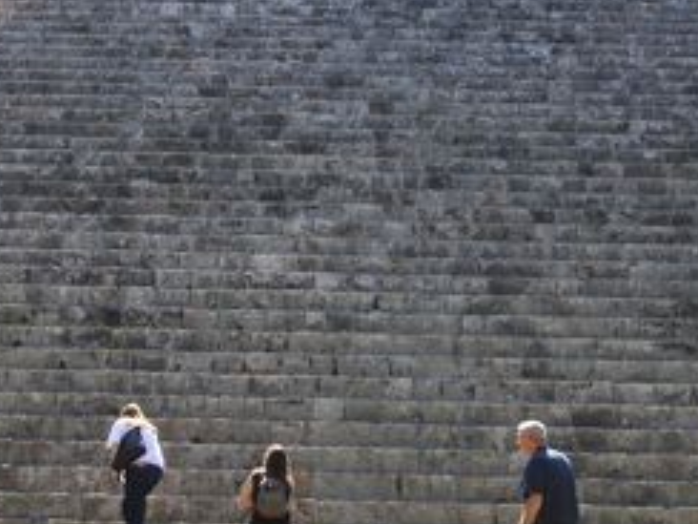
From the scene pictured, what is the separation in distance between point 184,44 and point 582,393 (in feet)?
21.7

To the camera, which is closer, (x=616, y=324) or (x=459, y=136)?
(x=616, y=324)

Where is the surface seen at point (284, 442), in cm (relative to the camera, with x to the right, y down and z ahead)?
(-42, 117, 1226)

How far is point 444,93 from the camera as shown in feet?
55.6

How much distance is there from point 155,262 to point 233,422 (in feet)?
7.41

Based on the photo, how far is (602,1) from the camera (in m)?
18.9

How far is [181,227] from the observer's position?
1477 centimetres

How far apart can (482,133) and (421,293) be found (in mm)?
2752

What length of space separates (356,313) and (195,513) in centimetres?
258

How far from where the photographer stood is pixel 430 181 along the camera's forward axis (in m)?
15.5

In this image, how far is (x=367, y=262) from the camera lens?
564 inches

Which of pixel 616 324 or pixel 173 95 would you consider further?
pixel 173 95

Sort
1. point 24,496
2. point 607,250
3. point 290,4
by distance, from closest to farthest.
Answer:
1. point 24,496
2. point 607,250
3. point 290,4

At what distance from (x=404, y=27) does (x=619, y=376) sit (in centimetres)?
624

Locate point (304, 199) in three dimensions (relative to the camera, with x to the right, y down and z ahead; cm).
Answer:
(-36, -52, 1521)

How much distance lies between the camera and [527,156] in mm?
15912

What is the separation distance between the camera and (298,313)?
13.7 meters

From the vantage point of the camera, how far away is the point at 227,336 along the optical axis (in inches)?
527

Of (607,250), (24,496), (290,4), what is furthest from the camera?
(290,4)

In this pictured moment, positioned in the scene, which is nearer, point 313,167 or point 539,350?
point 539,350

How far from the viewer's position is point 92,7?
60.8 feet

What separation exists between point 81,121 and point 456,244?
3.81 m

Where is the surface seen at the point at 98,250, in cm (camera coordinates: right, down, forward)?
(-193, -9, 1438)
